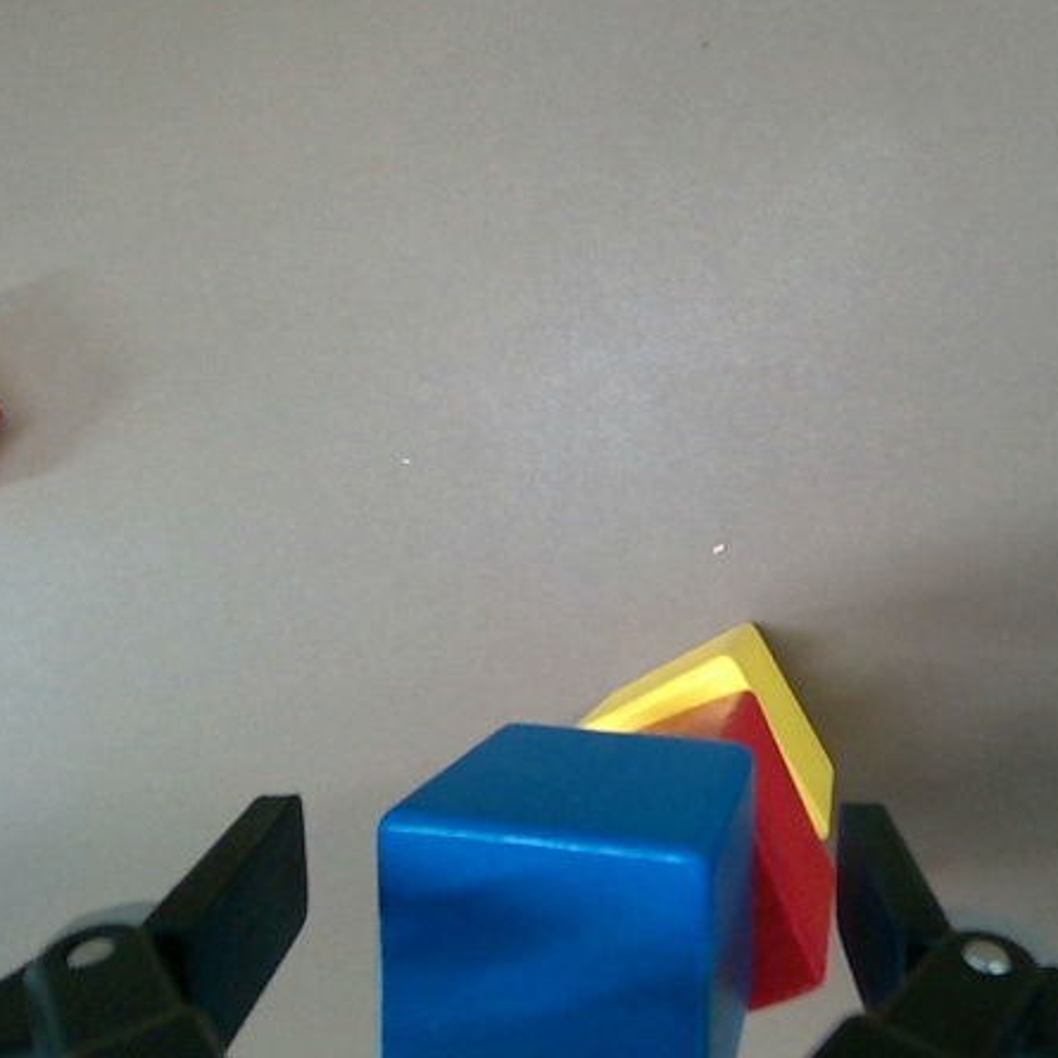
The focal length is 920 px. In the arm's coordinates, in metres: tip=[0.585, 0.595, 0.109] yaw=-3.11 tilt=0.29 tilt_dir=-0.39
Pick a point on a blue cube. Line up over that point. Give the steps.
Blue cube: pixel (567, 904)
Where the gripper would land: (582, 825)
Error right in the image: about 0.010 m
Error up in the image: about 0.003 m
Image right, in the arm's axes = (cos(yaw), sin(yaw)) = (cos(-3.11), sin(-3.11)) = (-1.000, -0.032)
Image up, in the arm's axes = (-sin(yaw), cos(yaw)) = (0.032, -1.000)
Move = error right * image right + error up * image up = 0.010 * (-1.000, -0.032) + 0.003 * (0.032, -1.000) = (-0.010, -0.003) m
Goal = tip + move = (0.585, 0.595) + (-0.010, -0.003) = (0.575, 0.592) m
Distance to move = sqrt((-0.010)^2 + (-0.003)^2) = 0.010 m
Lined up to begin with (within 0.02 m)? 0.010 < 0.02, so yes
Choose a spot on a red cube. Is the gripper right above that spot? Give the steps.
Red cube: pixel (785, 871)
Where the gripper would land: (582, 825)
Error right in the image: about 0.035 m
Error up in the image: about -0.012 m
Image right, in the arm's axes = (cos(yaw), sin(yaw)) = (cos(-3.11), sin(-3.11)) = (-1.000, -0.032)
Image up, in the arm's axes = (-sin(yaw), cos(yaw)) = (0.032, -1.000)
Move = error right * image right + error up * image up = 0.035 * (-1.000, -0.032) + (-0.012) * (0.032, -1.000) = (-0.035, 0.011) m
Goal = tip + move = (0.585, 0.595) + (-0.035, 0.011) = (0.550, 0.606) m
Distance to move = sqrt((-0.035)^2 + 0.011^2) = 0.037 m
Lined up (within 0.02 m)? 0.037 >= 0.02, so no
